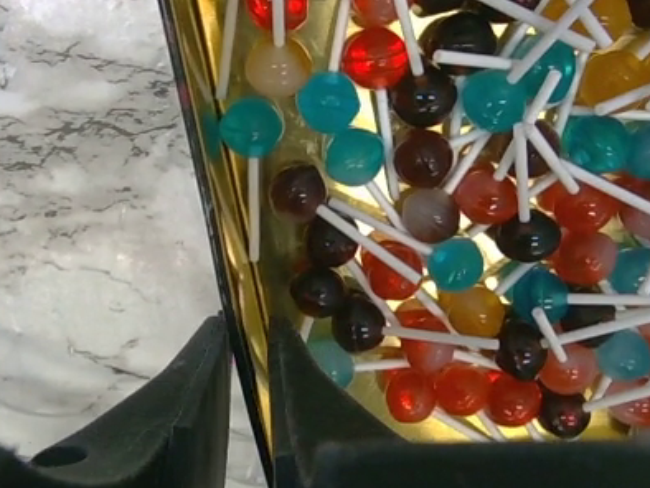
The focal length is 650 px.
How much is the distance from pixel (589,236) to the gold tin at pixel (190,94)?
10.1 cm

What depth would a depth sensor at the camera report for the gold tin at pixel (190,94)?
13.6 cm

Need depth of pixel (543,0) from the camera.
14.2 cm

